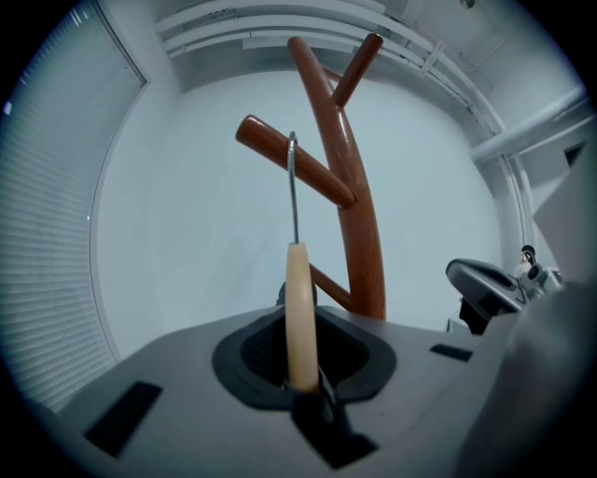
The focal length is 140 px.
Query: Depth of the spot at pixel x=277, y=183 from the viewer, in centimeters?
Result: 52.0 cm
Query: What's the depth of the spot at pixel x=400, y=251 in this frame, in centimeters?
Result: 51.0 cm
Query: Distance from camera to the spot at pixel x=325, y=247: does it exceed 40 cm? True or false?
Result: true
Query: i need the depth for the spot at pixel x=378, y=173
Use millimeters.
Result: 547 mm
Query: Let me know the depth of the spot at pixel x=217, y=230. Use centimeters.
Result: 47.5 cm
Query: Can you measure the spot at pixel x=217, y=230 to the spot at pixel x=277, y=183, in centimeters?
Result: 28.6 cm
